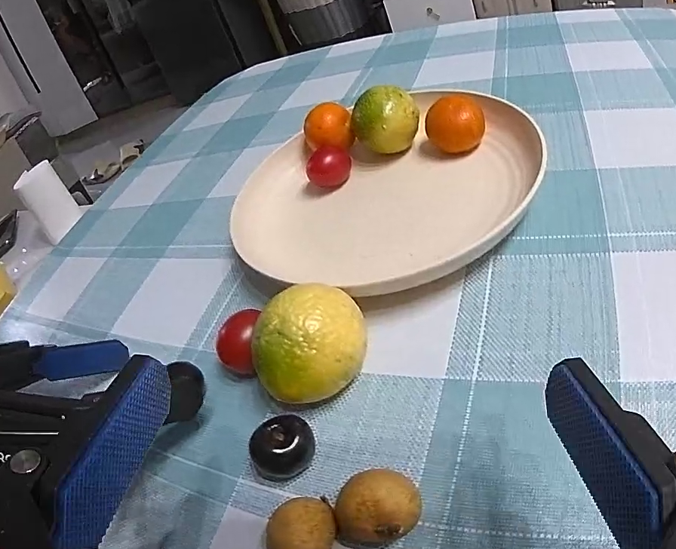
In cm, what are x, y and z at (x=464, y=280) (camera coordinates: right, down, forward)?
(6.5, 0.4, 23.4)

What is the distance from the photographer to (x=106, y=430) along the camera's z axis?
84 mm

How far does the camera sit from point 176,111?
7.795 ft

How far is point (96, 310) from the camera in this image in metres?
0.33

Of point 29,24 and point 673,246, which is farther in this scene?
point 29,24

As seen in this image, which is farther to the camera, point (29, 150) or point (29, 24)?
point (29, 24)

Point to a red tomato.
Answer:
(240, 340)

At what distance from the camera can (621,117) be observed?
0.28 metres

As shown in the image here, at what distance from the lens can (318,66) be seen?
559 mm

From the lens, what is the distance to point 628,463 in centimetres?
7.0

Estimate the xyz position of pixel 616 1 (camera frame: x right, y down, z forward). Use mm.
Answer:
(1078, -1038, 1324)

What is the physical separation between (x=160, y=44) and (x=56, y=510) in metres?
2.58

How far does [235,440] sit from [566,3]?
6.220 feet

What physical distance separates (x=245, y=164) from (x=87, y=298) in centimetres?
18.8

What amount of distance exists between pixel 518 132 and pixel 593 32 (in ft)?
0.86

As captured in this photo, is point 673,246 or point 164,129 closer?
point 673,246

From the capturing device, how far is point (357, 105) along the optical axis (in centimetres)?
31.4

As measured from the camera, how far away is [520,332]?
20.0cm
